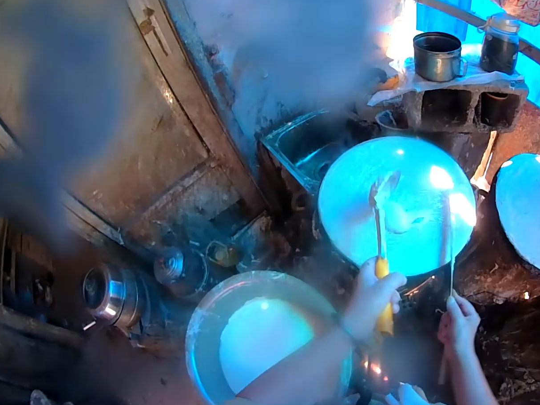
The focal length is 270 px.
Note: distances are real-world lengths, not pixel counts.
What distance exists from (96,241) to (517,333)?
1.757m

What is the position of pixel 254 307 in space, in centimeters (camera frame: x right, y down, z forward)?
(-6.3, 34.9, 87.4)

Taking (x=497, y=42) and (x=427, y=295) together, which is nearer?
(x=497, y=42)

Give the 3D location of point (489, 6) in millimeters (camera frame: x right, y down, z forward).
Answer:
(655, -662, 491)

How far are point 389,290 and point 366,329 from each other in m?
0.061

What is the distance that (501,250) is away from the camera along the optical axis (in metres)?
0.495

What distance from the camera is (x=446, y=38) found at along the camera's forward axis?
0.506m

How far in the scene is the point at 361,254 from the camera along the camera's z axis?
1.782 ft

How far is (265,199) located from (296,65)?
26.40 inches

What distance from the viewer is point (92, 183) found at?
2.931ft

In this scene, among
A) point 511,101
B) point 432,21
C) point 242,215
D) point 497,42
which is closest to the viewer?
point 497,42

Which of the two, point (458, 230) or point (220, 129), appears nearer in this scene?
point (458, 230)

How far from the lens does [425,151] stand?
1.971ft

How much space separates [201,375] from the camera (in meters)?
0.732

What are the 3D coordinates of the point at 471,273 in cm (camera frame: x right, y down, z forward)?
(64.6, 24.4, 69.7)

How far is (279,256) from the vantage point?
1442mm

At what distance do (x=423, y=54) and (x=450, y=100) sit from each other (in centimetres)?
21.5

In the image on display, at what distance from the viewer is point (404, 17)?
0.880m

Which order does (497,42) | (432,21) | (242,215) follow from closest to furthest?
(497,42) → (432,21) → (242,215)

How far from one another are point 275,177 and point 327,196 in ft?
2.261

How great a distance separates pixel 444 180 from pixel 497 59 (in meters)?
0.401

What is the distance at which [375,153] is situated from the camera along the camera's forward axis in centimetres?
63.4

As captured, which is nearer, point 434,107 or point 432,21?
point 434,107
